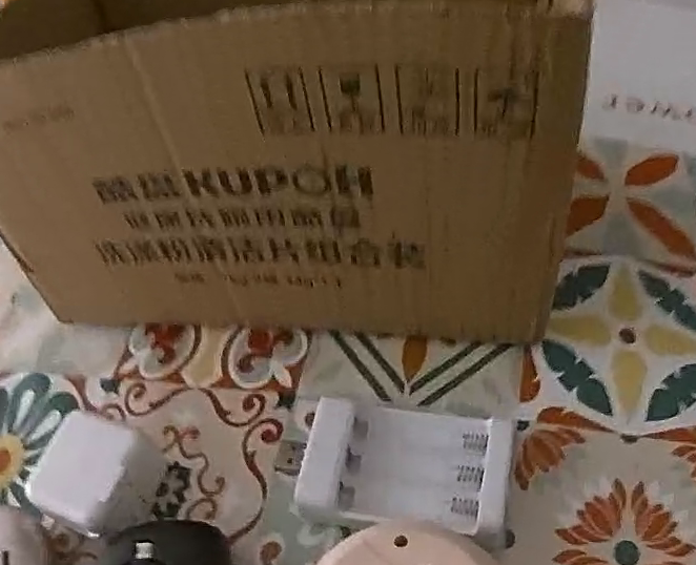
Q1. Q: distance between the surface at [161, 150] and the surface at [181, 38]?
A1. 1.8 inches

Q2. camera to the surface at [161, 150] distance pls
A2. 8.2 inches

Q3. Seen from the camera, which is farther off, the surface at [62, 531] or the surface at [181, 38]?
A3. the surface at [62, 531]

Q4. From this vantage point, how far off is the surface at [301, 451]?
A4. 9.5 inches

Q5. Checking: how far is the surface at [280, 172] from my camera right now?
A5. 8.3 inches

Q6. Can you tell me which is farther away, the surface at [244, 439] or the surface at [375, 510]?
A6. the surface at [244, 439]

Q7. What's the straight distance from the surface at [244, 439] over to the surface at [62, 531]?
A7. 3.5 inches

